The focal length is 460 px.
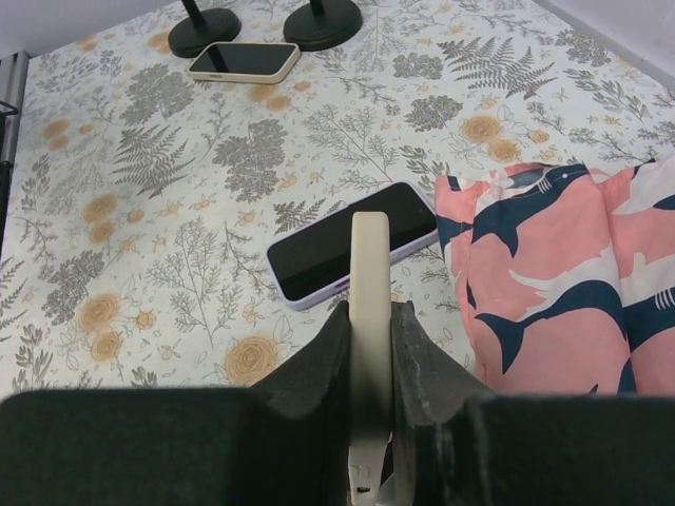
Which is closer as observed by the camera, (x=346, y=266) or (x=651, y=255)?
(x=651, y=255)

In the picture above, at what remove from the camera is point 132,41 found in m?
0.77

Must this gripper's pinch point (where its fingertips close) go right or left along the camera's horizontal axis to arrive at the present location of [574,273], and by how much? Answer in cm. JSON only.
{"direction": "right", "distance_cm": 13.8}

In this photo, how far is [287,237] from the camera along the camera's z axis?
420 mm

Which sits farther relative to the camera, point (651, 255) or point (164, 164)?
point (164, 164)

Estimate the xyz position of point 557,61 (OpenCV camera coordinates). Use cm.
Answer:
(24.5, -21.4, 48.9)

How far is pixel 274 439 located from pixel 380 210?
0.37 meters

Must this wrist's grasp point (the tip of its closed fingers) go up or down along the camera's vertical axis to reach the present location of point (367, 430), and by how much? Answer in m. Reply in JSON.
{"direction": "down", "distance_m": 0.026}

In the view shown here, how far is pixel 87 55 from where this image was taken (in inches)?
30.86

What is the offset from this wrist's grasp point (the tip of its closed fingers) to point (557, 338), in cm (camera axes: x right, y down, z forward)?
(11.6, 3.0, 10.6)

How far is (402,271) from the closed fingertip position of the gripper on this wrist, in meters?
0.24

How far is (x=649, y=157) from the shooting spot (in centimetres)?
38.5

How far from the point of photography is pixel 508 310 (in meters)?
0.28

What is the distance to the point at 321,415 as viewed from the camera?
6.3 centimetres

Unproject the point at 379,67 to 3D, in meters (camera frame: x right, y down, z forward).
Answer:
(0.052, -0.229, 0.562)

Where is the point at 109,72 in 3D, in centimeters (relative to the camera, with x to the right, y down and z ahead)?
(-34.8, -27.7, 72.7)

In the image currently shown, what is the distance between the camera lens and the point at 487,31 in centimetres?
55.4

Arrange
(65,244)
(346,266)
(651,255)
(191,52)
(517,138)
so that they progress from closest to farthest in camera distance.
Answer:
(651,255) → (346,266) → (517,138) → (65,244) → (191,52)

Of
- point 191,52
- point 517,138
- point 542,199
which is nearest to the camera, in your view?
point 542,199

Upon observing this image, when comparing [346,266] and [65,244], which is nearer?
[346,266]

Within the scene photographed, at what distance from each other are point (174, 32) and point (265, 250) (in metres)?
0.48

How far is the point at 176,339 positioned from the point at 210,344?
33 mm

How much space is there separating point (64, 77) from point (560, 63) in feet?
2.39

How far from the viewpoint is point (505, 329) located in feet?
0.91

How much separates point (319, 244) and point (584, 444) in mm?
377

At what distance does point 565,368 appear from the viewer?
242 mm

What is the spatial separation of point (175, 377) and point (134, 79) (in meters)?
0.50
